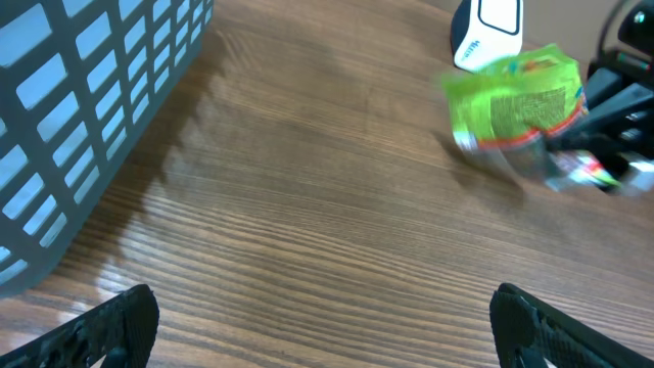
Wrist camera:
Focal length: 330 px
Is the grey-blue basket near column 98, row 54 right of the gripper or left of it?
left
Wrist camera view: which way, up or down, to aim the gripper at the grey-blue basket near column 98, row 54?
up
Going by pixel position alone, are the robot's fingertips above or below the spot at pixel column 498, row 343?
above
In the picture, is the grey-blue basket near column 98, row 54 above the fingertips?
yes
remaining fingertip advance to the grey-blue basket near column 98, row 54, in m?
approx. 0.113 metres
